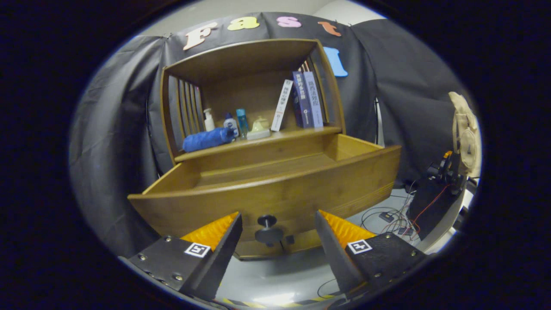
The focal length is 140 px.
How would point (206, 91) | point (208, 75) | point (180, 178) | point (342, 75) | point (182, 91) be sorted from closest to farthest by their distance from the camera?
1. point (180, 178)
2. point (182, 91)
3. point (208, 75)
4. point (206, 91)
5. point (342, 75)

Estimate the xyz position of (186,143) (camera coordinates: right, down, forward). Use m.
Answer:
(-0.309, -0.067, 0.398)

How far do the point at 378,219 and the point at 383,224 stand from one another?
74mm

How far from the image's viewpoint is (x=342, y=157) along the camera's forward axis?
0.396 m

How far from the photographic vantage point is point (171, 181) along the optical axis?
26.8 cm

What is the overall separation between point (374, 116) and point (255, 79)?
36.49 inches

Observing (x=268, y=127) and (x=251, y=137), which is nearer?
(x=251, y=137)

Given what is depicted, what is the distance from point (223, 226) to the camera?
0.360ft

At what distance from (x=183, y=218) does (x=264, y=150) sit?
0.386 m

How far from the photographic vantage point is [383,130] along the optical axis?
0.929 meters

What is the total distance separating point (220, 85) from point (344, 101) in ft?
2.536

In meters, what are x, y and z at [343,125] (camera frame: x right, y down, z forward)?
(0.199, -0.125, 0.388)

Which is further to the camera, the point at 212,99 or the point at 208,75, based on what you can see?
the point at 212,99

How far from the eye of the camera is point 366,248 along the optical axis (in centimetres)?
5.8

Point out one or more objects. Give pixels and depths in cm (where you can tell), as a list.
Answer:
- dark knob [268, 230]
- drawer [275, 189]
- cabinet [249, 56]: 39.0 cm
- blue folded umbrella [206, 139]: 41.0 cm

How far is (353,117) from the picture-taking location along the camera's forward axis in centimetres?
83.6

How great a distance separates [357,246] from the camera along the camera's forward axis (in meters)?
0.064

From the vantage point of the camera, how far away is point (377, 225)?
71.3 centimetres
